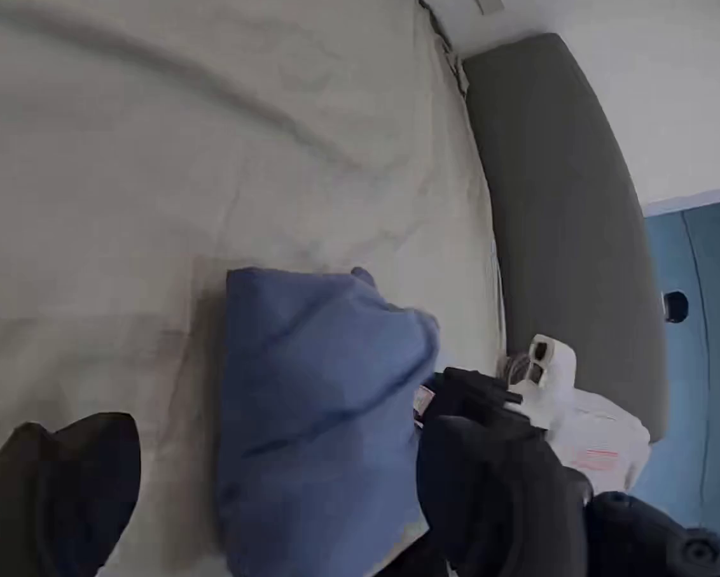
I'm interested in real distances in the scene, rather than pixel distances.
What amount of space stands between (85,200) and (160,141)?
47mm

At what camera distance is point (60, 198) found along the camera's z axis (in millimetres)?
90

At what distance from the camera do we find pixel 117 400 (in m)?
0.103

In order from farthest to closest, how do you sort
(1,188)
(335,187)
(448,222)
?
1. (448,222)
2. (335,187)
3. (1,188)

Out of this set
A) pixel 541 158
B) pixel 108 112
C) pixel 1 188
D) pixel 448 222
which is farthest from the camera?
pixel 541 158

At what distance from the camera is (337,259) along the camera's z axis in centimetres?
25.0

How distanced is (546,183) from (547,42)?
671 millimetres

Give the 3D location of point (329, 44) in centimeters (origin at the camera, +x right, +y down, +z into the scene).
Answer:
(-2.0, -23.4, 29.6)

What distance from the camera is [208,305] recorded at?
14.6 centimetres

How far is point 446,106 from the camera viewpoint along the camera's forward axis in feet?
2.704

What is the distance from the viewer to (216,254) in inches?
6.03

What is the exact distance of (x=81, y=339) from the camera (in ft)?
0.306

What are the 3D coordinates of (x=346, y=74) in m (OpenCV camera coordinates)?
(-0.006, -0.208, 0.315)

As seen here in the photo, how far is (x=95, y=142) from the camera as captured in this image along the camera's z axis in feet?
0.335

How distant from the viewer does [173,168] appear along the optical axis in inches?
5.32

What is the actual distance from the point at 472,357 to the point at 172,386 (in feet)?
1.892

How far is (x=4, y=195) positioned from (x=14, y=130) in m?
0.024

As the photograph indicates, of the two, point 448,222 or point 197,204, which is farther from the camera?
point 448,222

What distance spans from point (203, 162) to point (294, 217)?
2.76 inches

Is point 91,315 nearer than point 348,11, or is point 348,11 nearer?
point 91,315

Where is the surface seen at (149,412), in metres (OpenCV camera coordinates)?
(-0.075, 0.048, 0.113)

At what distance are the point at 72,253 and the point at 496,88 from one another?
1.505 m

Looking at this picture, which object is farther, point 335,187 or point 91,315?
point 335,187
